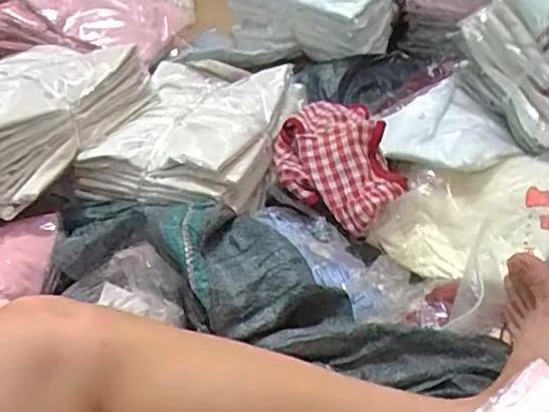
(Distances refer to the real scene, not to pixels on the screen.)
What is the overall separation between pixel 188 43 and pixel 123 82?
430mm

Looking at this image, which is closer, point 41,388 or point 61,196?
point 41,388

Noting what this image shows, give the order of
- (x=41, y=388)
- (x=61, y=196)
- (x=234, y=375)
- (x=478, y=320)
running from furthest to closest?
(x=61, y=196), (x=478, y=320), (x=234, y=375), (x=41, y=388)

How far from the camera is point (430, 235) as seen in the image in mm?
750

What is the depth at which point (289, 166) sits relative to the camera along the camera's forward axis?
738mm

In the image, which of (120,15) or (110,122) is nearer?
(110,122)

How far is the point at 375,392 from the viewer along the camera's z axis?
0.48 meters

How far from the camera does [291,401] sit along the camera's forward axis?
1.490 feet

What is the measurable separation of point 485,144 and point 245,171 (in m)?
0.32

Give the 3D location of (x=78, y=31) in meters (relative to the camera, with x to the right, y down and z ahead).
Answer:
(-0.351, -0.313, 1.040)

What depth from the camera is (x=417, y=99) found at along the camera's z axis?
85.7cm

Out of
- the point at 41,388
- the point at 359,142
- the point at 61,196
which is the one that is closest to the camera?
the point at 41,388

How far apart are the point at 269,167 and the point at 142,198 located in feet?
0.56

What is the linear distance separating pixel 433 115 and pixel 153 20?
618 mm

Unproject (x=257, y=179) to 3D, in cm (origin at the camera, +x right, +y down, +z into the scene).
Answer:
(-2.1, -3.4, 74.9)

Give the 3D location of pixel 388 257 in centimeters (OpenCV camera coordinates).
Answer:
(13.4, 6.1, 68.2)

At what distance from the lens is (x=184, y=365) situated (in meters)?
0.45

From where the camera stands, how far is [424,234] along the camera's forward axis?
2.447 ft

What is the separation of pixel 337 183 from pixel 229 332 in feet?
0.85

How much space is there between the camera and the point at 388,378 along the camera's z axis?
527mm

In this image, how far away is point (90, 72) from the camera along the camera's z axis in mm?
762

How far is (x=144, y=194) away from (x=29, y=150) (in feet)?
0.47

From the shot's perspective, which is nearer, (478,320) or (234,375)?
(234,375)
